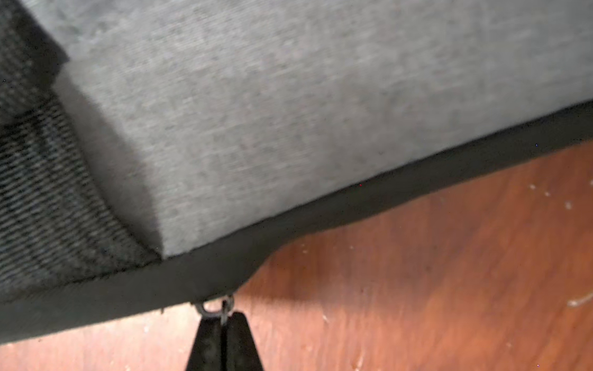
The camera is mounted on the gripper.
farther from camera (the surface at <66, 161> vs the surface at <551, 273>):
The surface at <551, 273>
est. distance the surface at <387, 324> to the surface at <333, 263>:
3 cm
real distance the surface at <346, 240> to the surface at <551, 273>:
6 cm
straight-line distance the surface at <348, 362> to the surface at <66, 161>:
11 cm
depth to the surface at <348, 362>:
13 cm
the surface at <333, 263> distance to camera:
12 cm
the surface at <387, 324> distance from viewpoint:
13 cm
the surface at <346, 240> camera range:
12 cm
